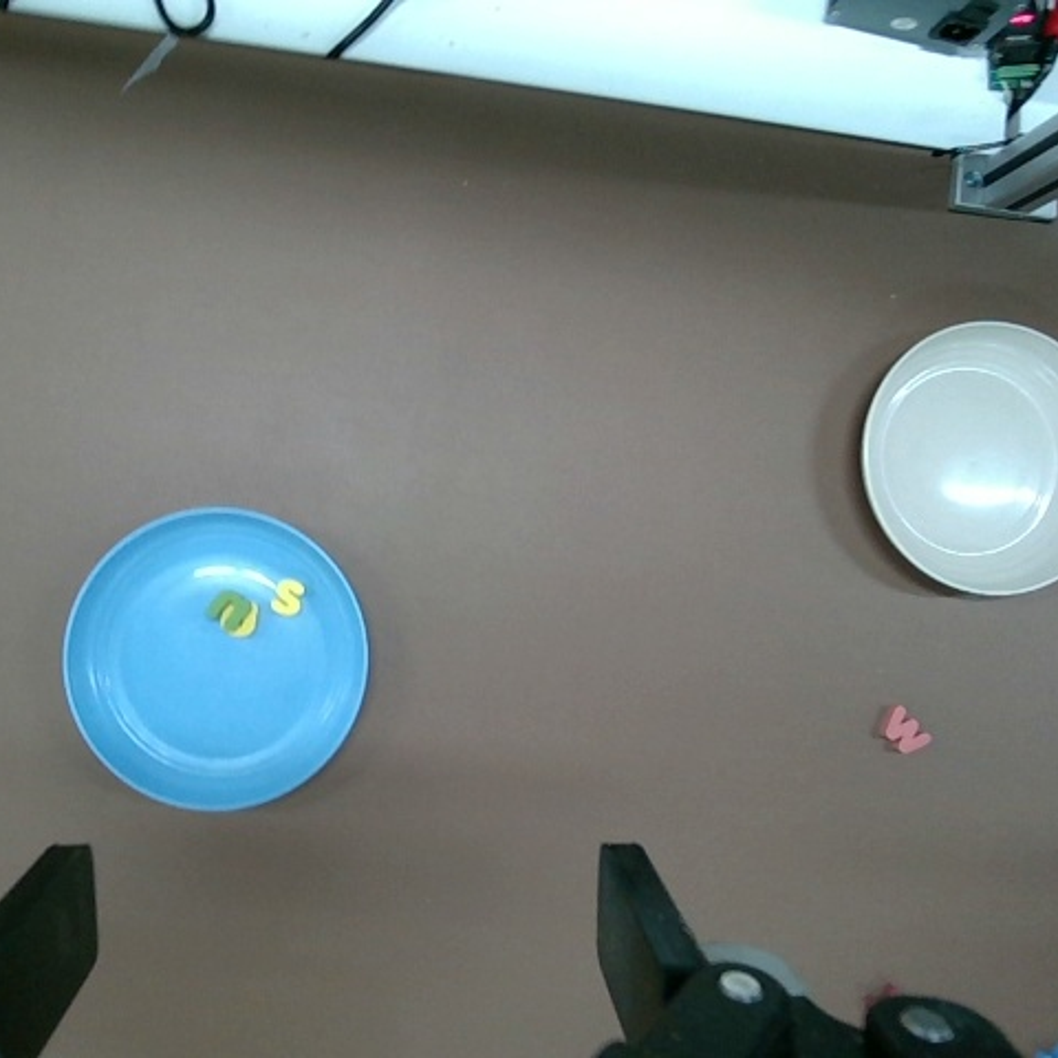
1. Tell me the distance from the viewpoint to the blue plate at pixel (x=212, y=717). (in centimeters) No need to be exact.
57 cm
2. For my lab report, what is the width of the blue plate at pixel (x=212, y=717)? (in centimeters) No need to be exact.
20 cm
